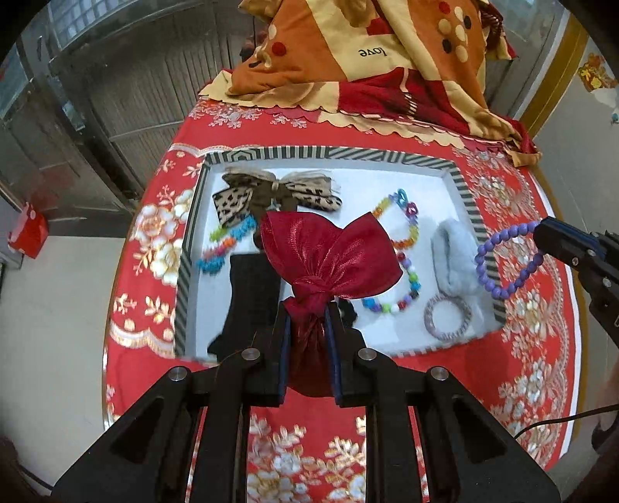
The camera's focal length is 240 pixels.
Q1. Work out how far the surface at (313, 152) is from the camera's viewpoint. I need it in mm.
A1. 263 millimeters

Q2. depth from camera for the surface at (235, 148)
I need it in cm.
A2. 30.5 centimeters

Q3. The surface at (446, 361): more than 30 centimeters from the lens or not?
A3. no

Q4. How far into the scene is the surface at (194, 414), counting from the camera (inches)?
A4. 2.4 inches

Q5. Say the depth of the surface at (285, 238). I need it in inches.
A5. 4.9 inches

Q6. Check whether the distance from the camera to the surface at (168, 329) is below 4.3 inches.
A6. no

